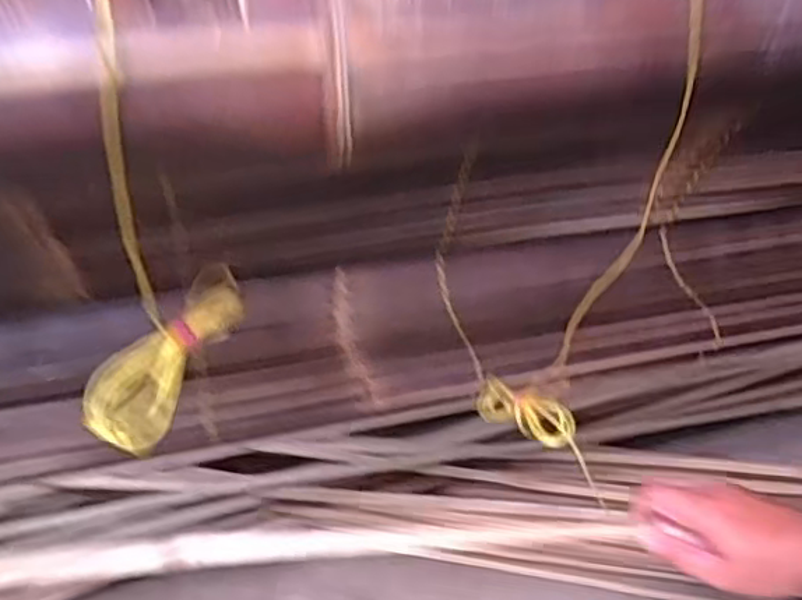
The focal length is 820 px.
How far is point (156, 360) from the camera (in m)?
0.352
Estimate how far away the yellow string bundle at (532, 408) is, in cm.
50.8
